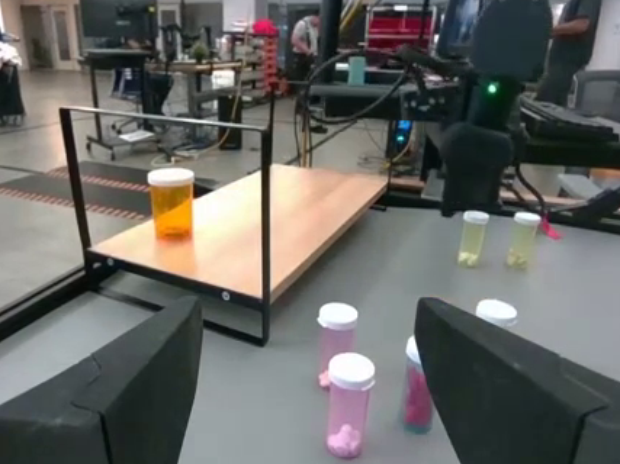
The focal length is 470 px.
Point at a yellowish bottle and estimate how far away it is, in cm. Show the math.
Location: (169, 180)
Endpoints: (171, 168), (171, 238)
Apparent size = 238 - 168 = 70 px
Actual size ≈ 7.3 cm
Depth = focal length × actual size / apparent size = 470 × 7.3 / 70 = 49.0 cm
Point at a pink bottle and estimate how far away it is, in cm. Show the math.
Location: (349, 366)
Endpoints: (330, 405), (367, 406)
Apparent size = √((367 - 330)² + (406 - 405)²) = 37 px
Actual size ≈ 2.2 cm
Depth = focal length × actual size / apparent size = 470 × 2.2 / 37 = 27.9 cm
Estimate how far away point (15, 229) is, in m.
2.404
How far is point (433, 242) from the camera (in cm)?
61.8
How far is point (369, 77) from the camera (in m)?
1.050
